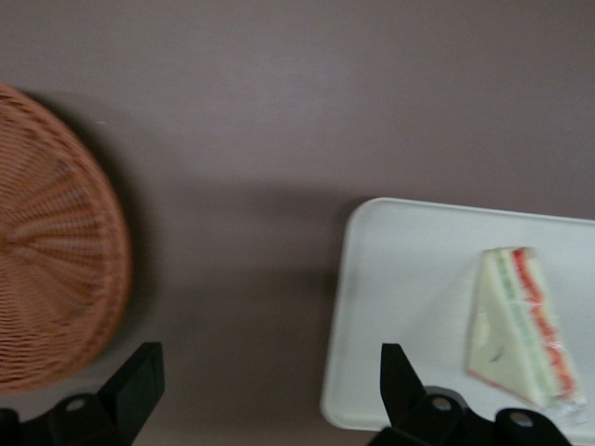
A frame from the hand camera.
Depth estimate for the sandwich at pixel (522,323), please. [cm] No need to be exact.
Around 33 centimetres.
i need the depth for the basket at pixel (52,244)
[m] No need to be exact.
Around 0.36 metres.
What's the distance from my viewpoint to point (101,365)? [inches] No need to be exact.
Around 16 inches.
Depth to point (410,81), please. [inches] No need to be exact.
Around 14 inches.
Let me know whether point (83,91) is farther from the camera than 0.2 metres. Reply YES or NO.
YES.
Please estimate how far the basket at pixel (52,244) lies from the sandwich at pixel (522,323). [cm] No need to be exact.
Around 45 centimetres.
